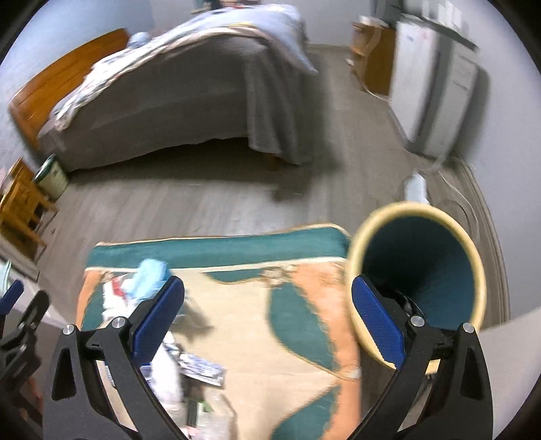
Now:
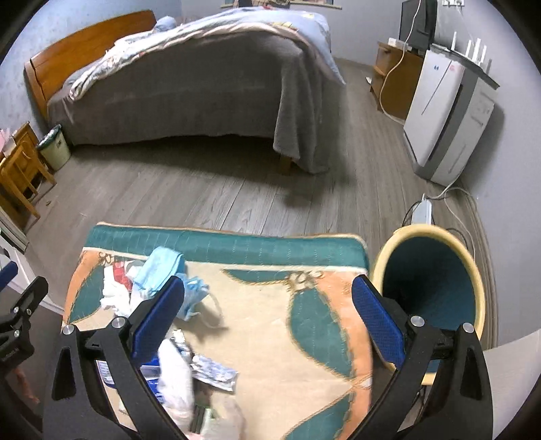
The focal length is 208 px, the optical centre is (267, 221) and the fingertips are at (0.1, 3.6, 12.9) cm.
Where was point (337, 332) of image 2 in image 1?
[317, 324]
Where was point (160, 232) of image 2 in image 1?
[148, 245]
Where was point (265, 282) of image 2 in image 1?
[244, 280]
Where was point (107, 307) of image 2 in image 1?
[108, 319]
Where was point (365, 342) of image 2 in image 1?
[347, 332]
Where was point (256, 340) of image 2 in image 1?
[239, 337]
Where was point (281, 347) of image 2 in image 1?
[264, 341]
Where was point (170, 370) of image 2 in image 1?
[159, 368]
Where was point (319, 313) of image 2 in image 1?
[297, 306]
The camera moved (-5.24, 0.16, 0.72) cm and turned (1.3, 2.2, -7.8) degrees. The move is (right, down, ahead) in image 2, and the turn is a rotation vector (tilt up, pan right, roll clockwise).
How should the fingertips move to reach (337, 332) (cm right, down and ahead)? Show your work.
Same point in image 1: (317, 324)
Lens distortion: too large to triangulate
Estimated depth ~ 22.4 cm
Right of the camera ~ 8.8 cm
Down from the camera ~ 13.8 cm
Offset = (right, down, depth) - fingertips = (8.8, 13.8, 22.4) - (0.1, 3.6, 12.9) = (8.7, 10.2, 9.5) cm
Between the fingers? no
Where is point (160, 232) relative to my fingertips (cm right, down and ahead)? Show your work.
Same point in image 1: (148, 245)
Lens distortion: too large to triangulate
Estimated depth ~ 31.1 cm
Right of the camera ~ -17.7 cm
Down from the camera ~ 1.8 cm
Offset = (right, down, depth) - fingertips = (-17.7, 1.8, 31.1) - (0.1, 3.6, 12.9) = (-17.8, -1.8, 18.2) cm
Between the fingers? no
